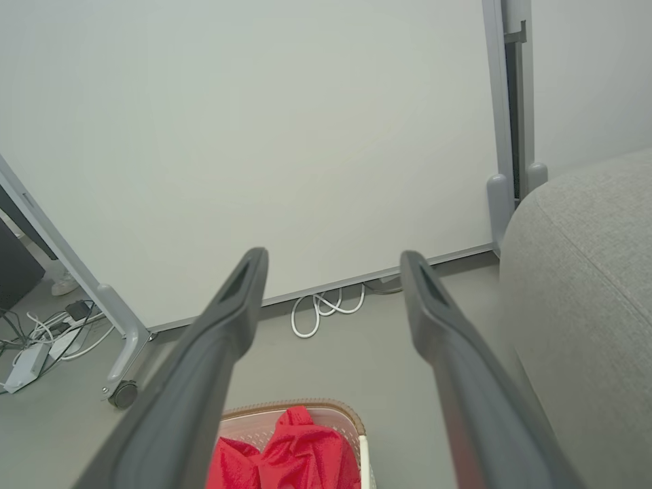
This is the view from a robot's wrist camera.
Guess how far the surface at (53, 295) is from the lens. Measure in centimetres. About 156.4 cm.
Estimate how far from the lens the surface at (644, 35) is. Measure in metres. About 0.502 m.
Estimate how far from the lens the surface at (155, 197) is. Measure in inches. About 27.5 in.
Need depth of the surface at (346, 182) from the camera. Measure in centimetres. About 66.5 cm.
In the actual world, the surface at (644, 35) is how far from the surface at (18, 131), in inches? About 45.0 in.
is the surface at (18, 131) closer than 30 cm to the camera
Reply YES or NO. NO.
